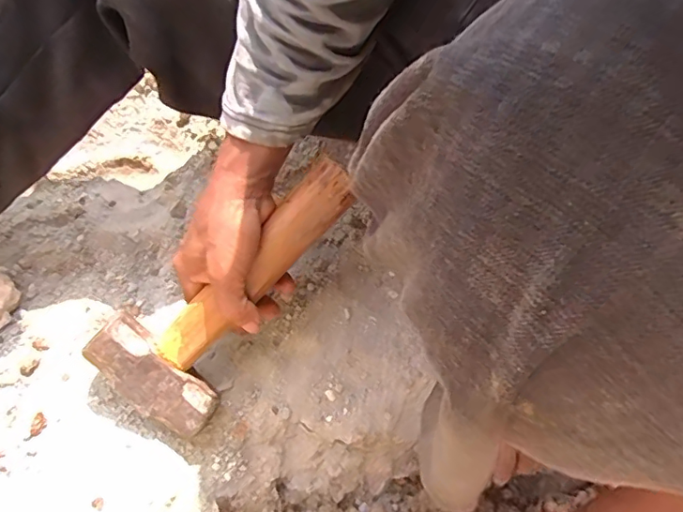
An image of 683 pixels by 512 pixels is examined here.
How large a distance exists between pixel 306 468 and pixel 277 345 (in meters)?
0.117

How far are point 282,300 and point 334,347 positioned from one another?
0.064 metres

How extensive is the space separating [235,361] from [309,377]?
0.066 metres

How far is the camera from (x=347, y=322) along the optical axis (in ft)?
1.613

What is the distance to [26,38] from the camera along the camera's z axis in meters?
0.372

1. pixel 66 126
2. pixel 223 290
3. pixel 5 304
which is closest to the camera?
pixel 223 290

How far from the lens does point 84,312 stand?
0.474m

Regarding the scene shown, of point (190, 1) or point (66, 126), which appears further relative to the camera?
point (66, 126)

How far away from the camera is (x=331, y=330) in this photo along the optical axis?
487mm

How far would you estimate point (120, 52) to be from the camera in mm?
410

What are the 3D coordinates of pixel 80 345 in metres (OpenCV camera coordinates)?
(-0.230, 0.079, 0.458)

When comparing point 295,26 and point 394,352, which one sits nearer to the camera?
point 295,26

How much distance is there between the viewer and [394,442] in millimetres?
484

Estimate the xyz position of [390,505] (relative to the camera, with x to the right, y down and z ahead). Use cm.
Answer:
(4.6, 23.7, 51.7)

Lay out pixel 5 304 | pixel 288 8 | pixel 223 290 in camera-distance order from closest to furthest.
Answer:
pixel 288 8 < pixel 223 290 < pixel 5 304

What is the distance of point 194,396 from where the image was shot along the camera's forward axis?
413mm

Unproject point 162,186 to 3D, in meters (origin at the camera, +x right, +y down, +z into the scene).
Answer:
(-0.192, -0.075, 0.566)

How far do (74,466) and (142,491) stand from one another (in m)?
0.055

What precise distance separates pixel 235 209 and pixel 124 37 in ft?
0.485

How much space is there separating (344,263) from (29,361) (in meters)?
0.293

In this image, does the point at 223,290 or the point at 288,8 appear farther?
the point at 223,290

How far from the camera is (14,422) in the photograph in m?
0.411

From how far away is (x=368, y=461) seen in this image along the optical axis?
0.493 m
